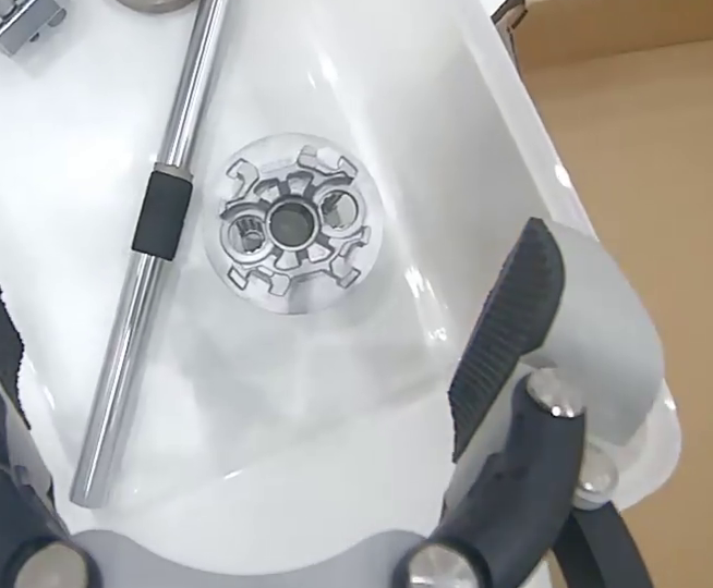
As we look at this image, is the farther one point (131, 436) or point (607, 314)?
point (131, 436)

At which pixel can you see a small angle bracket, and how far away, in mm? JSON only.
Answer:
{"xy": [25, 7], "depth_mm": 177}

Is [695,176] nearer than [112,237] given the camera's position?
No

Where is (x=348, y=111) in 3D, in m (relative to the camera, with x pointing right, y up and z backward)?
(-0.004, 0.076, -0.217)

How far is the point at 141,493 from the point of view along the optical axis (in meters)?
0.218

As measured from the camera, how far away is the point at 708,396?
253 millimetres

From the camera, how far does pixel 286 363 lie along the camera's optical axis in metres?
0.224

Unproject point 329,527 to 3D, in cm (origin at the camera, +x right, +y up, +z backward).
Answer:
(-1.3, -9.5, -23.1)

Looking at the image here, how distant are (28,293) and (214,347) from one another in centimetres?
8.1

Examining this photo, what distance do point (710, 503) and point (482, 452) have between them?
0.226 meters

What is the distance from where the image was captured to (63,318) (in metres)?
0.206

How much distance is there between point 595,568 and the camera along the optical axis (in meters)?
0.086

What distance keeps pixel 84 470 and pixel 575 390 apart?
0.195 m

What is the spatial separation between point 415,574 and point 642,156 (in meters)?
0.233

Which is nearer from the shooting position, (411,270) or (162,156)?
(162,156)

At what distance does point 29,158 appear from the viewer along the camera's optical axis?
0.198 meters

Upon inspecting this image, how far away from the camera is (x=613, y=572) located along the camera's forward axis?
8.5cm

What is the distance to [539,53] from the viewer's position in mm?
207

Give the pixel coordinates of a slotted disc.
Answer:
(292, 237)

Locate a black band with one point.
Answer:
(156, 237)
